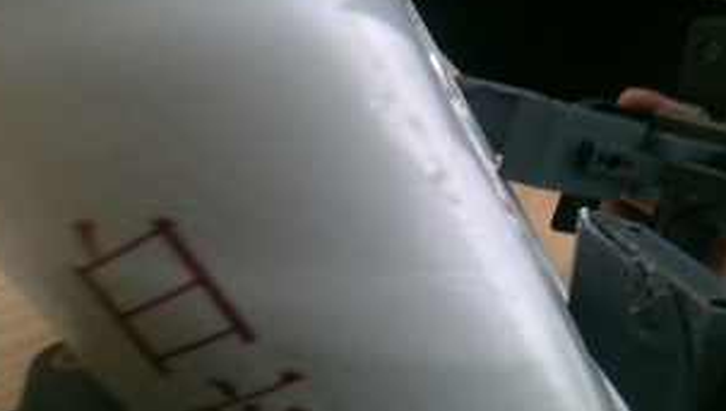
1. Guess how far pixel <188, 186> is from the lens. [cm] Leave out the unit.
5.5
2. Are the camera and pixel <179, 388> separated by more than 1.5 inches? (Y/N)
Y
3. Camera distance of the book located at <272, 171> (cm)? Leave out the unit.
5.5
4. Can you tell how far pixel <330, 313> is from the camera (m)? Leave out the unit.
0.060
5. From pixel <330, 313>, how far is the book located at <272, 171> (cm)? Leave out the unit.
1.8
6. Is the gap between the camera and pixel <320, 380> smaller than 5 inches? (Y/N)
Y
